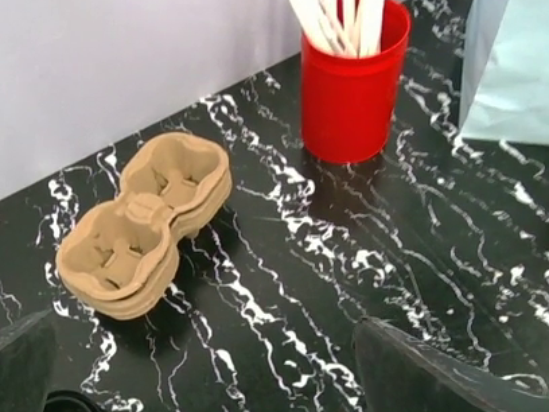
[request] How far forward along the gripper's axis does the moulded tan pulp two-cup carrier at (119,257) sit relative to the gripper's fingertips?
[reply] I'd say 28.2 centimetres.
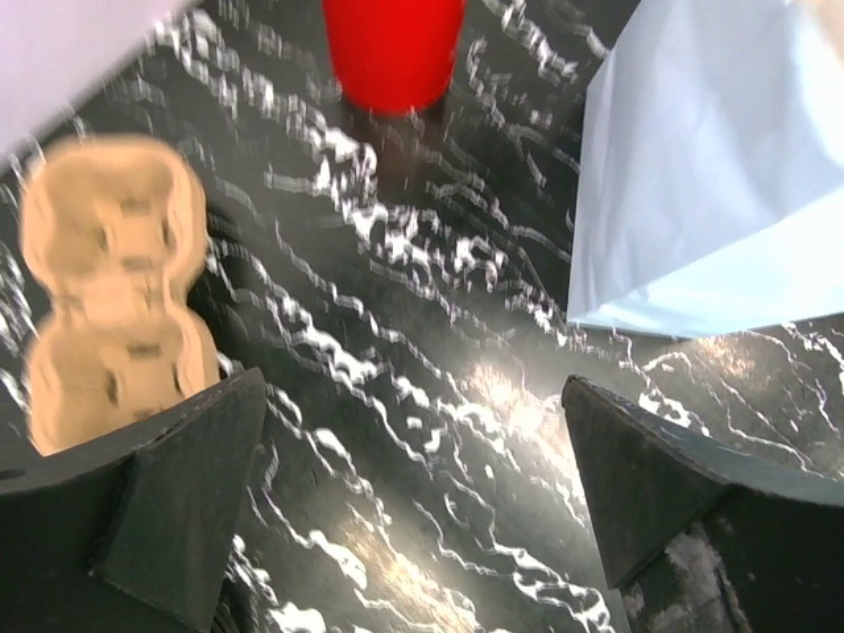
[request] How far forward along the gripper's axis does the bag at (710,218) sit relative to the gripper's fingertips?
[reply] I'd say 10.0 centimetres.
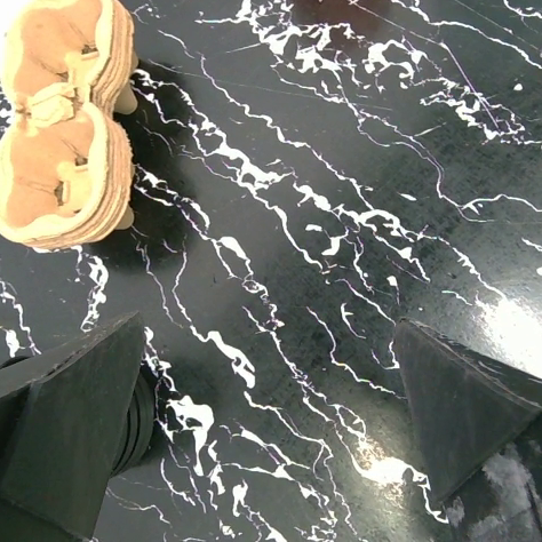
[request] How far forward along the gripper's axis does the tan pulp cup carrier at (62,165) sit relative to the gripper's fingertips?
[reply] I'd say 22.9 centimetres.
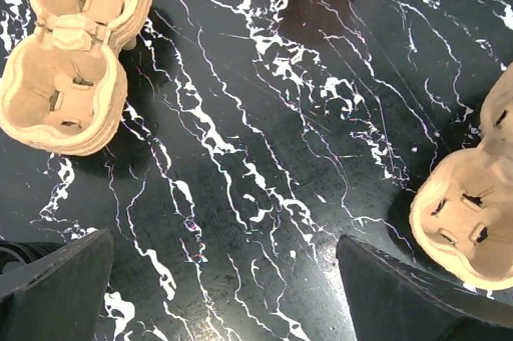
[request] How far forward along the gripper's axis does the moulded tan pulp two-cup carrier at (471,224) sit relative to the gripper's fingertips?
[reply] I'd say 13.0 centimetres.
